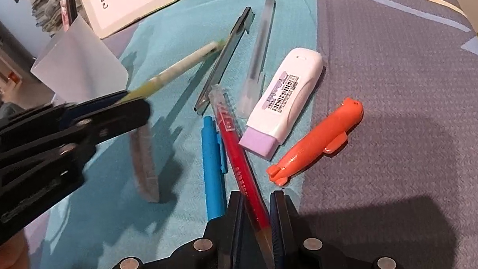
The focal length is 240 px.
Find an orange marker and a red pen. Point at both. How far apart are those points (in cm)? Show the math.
Orange marker: at (327, 137), depth: about 12.9 cm
Red pen: at (225, 119), depth: about 15.9 cm
Gap across the image: about 6.1 cm
Depth gap = 15.9 - 12.9 = 3.0 cm
Distance = sqrt(gap across the image^2 + depth gap^2) = sqrt(6.1^2 + 3.0^2) = 6.8 cm
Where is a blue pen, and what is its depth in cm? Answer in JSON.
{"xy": [214, 158], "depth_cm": 14.7}
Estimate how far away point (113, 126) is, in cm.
11.9
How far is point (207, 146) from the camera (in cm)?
15.2
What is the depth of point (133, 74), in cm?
24.2
